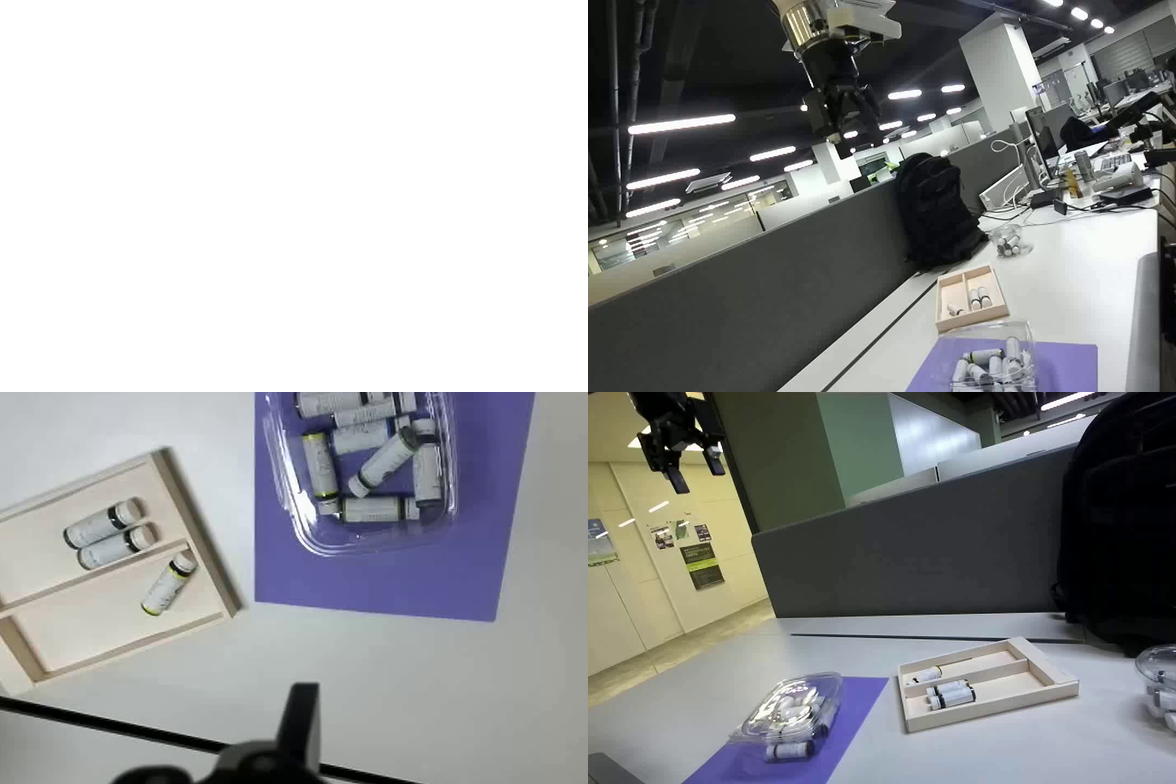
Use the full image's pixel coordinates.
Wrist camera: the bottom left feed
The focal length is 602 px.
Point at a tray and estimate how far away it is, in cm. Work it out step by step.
Pixel: (81, 627)
Opposite edges: (50, 492), (116, 657)
Apparent span = sqrt((116 - 50)^2 + (657 - 492)^2) = 178 px
Actual span: about 18.6 cm
Depth = focal length * actual span / apparent span = 602 * 18.6 / 178 = 62.9 cm
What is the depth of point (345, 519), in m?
0.58
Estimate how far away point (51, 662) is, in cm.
68.8
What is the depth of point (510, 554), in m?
0.62
